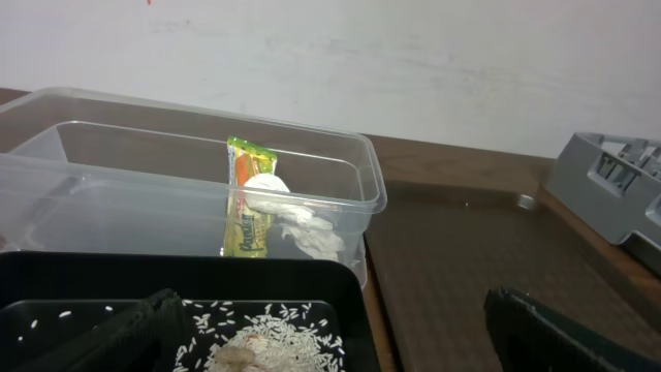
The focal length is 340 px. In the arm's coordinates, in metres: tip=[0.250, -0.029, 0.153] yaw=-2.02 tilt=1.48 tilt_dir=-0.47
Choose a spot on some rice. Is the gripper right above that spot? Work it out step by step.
Rice: at (279, 336)
Going straight down, the gripper lands: below the image
Gap right in the image ~ -0.009 m
Gap up in the image ~ 0.092 m
Image right, in the arm's axes = (cos(yaw), sin(yaw)) = (cos(-2.02), sin(-2.02)) = (-0.434, -0.901)
Image up, in the arm's axes = (-sin(yaw), cos(yaw)) = (0.901, -0.434)
Move = gap right * image right + gap up * image up = -0.009 * (-0.434, -0.901) + 0.092 * (0.901, -0.434) = (0.087, -0.032) m
Goal = tip + move = (0.250, -0.029) + (0.087, -0.032) = (0.337, -0.061) m
Distance to move = sqrt(0.087**2 + (-0.032)**2) = 0.093 m
Lined up (within 0.02 m)? 0.093 >= 0.02, so no
